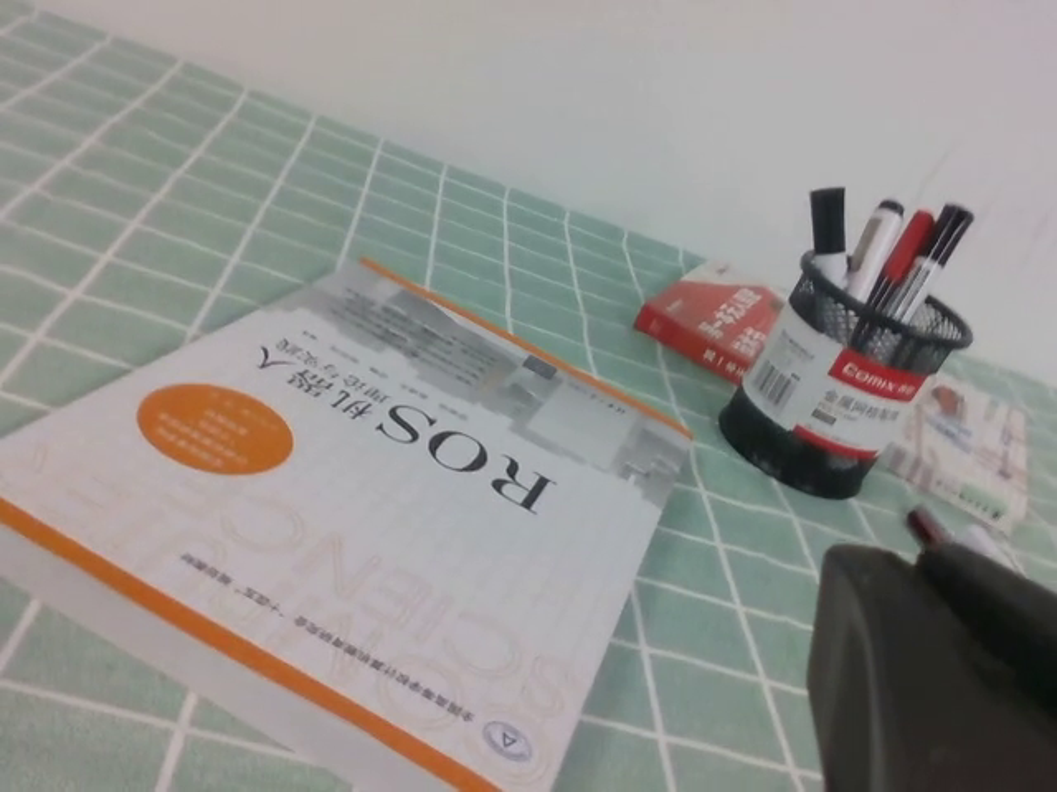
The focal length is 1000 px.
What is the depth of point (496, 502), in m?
0.37
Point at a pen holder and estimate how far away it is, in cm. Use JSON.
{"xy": [831, 386], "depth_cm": 49.4}
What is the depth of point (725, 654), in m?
0.38
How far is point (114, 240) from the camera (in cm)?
47.5
